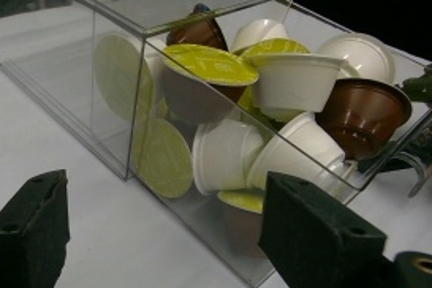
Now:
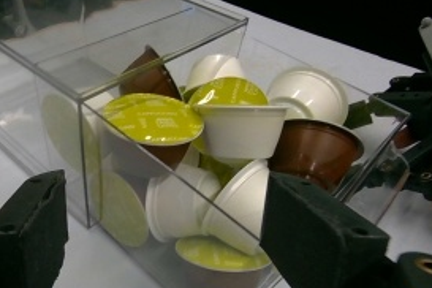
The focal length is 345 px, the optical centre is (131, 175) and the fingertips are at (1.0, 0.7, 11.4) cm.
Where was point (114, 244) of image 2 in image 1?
[151, 196]
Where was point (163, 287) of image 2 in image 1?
[197, 240]
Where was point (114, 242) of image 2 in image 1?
[151, 195]
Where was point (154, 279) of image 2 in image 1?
[191, 230]
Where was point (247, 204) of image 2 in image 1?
[296, 153]
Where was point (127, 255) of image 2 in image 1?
[164, 207]
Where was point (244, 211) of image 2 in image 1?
[293, 158]
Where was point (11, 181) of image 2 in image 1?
[47, 134]
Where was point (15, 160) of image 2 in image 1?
[52, 115]
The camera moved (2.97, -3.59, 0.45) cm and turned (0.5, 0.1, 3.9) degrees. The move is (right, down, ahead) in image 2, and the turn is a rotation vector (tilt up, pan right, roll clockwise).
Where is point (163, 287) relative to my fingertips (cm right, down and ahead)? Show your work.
Match in image 1: (197, 240)
Lens distortion: small
Without the rotation = (197, 240) rotated by (-0.5, -0.1, -3.9) degrees = (201, 238)
Shift in y = 238 - 287 = -49 px
Pixels from centre = 238 - 175 = 63 px
Depth = (focal length * move down - pixels from centre * move ahead) / shift = (345 * (-3.59) - 63 * 0.45) / (-49) = (-1238.55 - 28.35) / (-49) = -1266.9 / (-49) = 25.9 cm
Right of the camera = (x - centre x) * depth / focal length = (163 - 131) * 25.9 / 345 = 2.4 cm
Down from the camera = (y - centre y) * depth / focal length = (287 - 175) * 25.9 / 345 = 8.4 cm
Offset = (right, down, depth) - fingertips = (2.4, 8.4, 25.9) - (1.0, 0.7, 11.4) = (1.4, 7.7, 14.5) cm
Between the fingers? no
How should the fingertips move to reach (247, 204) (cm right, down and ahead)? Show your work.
Match in image 1: (296, 153)
Lens distortion: small
Without the rotation = (296, 153) rotated by (-0.5, -0.1, -3.9) degrees = (293, 145)
Shift in y = 145 - 204 = -59 px
Pixels from centre = 145 - 175 = -30 px
Depth = (focal length * move down - pixels from centre * move ahead) / shift = (345 * (-3.59) - (-30) * 0.45) / (-59) = (-1238.55 - (-13.5)) / (-59) = -1225.05 / (-59) = 20.8 cm
Right of the camera = (x - centre x) * depth / focal length = (247 - 131) * 20.8 / 345 = 7.0 cm
Down from the camera = (y - centre y) * depth / focal length = (204 - 175) * 20.8 / 345 = 1.7 cm
Offset = (right, down, depth) - fingertips = (7.0, 1.7, 20.8) - (1.0, 0.7, 11.4) = (6.0, 1.0, 9.4) cm
Between the fingers? no
